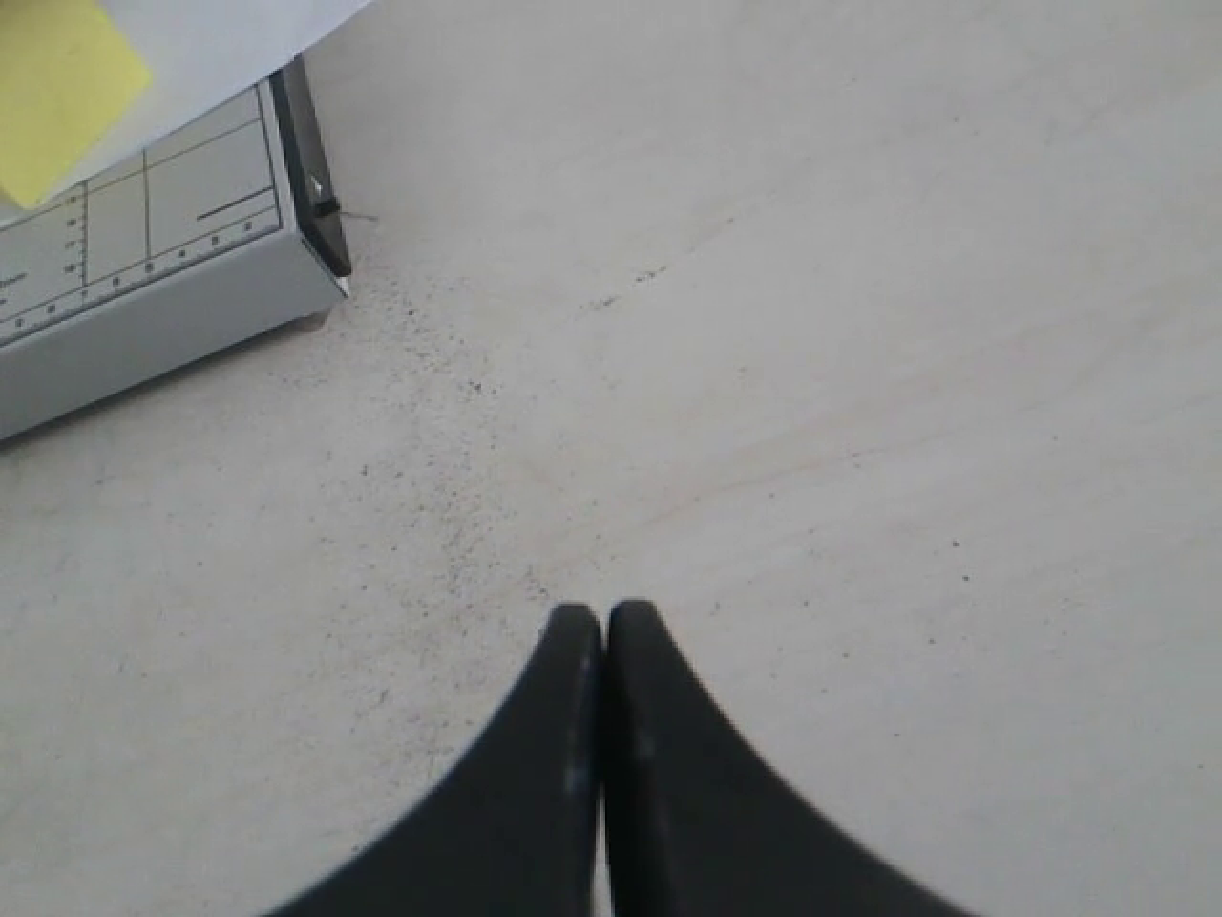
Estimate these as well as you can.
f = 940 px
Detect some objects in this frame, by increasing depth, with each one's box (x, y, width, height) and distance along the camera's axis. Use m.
1. gray plastic device: [0, 61, 351, 380]; 0.264 m
2. yellow sticky note: [0, 0, 151, 208]; 0.286 m
3. white paper sheet: [61, 0, 308, 189]; 0.311 m

